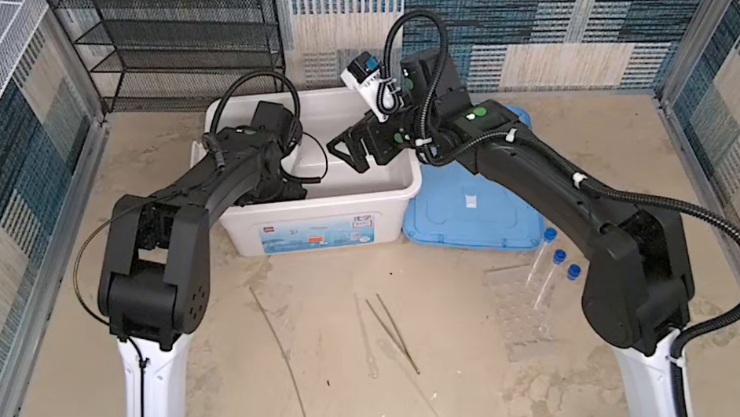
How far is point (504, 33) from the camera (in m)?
1.175
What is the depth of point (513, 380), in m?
0.867
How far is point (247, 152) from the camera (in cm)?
73.4
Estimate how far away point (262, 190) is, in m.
0.864
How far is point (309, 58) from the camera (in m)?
1.202
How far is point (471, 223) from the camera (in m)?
1.043
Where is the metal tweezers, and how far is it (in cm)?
(401, 345), 90.1 cm
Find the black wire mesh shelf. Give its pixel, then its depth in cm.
(148, 15), 110.9 cm
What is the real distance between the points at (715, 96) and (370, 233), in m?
0.719
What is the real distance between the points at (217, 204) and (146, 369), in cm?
18.1
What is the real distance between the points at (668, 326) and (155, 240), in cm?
52.6
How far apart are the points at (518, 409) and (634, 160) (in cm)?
55.5
